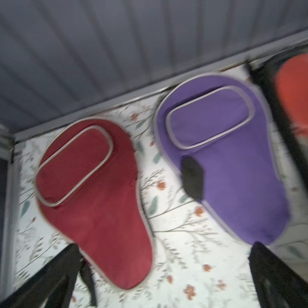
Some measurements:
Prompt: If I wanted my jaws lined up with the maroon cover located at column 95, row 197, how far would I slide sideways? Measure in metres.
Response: 0.109 metres left

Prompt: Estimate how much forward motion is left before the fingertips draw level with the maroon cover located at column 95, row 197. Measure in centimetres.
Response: 15.6 centimetres

